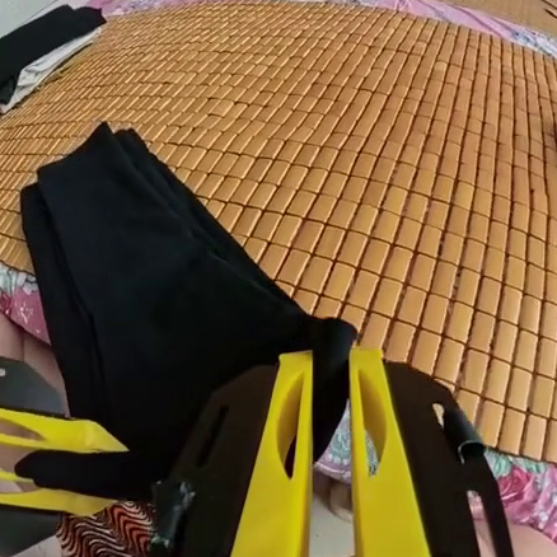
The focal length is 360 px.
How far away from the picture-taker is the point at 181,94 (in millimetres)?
574

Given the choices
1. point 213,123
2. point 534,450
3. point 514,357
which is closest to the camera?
point 534,450

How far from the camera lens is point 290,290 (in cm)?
34.5

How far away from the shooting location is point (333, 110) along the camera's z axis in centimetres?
49.7

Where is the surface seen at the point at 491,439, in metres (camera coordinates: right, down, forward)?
(0.181, 0.132, 0.245)

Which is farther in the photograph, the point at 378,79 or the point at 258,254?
the point at 378,79

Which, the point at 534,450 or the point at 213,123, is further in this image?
the point at 213,123

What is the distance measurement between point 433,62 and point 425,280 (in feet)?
1.531

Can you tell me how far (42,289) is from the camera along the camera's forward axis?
37.9cm

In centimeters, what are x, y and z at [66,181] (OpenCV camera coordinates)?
(-28.6, -14.0, 44.4)

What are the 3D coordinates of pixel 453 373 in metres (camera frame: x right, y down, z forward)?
(0.153, 0.080, 0.280)

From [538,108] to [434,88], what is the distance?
0.186 metres

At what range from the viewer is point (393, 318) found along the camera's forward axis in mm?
315

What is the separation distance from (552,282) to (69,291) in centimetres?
52.3

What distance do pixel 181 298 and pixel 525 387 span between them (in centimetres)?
33.2

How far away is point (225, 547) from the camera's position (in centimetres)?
5.4

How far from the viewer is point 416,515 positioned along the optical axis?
0.056 m

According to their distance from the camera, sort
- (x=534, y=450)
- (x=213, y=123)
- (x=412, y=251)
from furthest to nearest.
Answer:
(x=213, y=123)
(x=412, y=251)
(x=534, y=450)

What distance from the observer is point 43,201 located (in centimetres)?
44.1

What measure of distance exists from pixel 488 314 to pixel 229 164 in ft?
1.155

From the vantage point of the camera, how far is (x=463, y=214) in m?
0.366

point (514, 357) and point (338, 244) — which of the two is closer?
point (514, 357)

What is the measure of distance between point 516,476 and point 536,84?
67.1 centimetres
